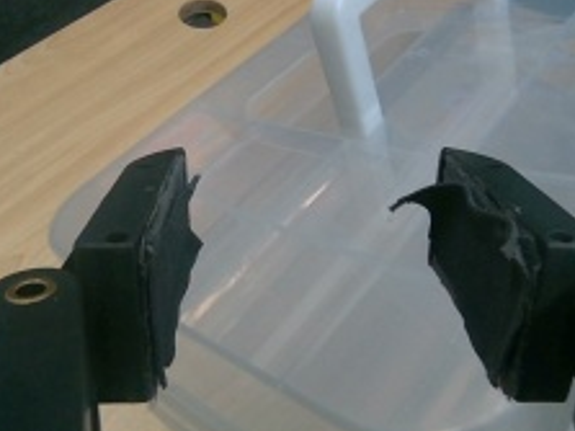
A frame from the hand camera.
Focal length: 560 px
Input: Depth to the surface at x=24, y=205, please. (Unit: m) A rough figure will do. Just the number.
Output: 0.42
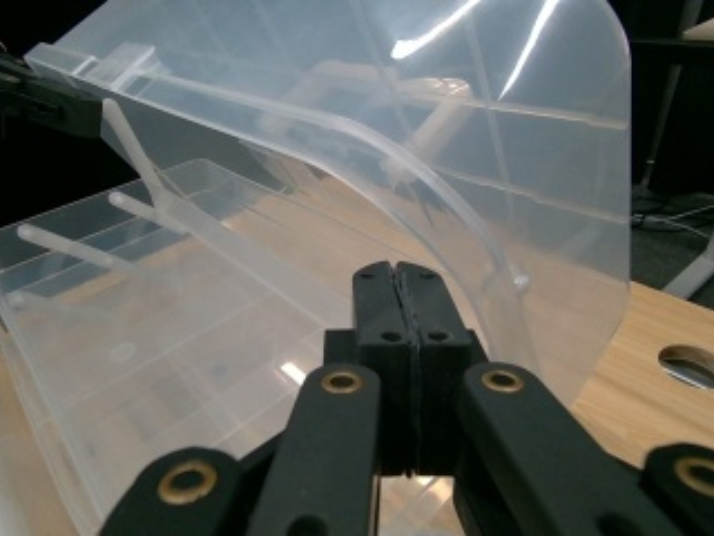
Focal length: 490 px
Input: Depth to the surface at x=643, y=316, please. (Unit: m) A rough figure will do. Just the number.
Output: 0.45
